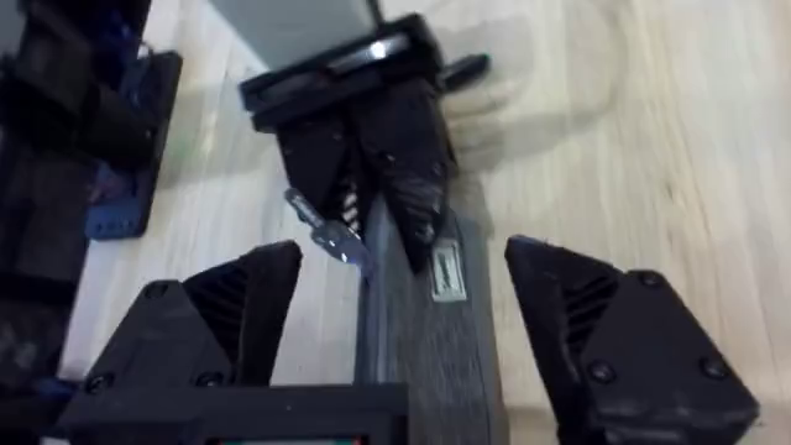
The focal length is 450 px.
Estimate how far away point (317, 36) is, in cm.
21.0
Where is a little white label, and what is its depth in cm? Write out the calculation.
Pixel: (449, 291)
Opposite edges: (444, 238), (450, 301)
Size in the image = √((450 - 444)² + (301 - 238)²) = 63 px
True size ≈ 3.7 cm
Distance from the camera = focal length × true size / size in the image = 450 × 3.7 / 63 = 26.4 cm
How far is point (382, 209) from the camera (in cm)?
24.3
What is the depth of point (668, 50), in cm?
31.1
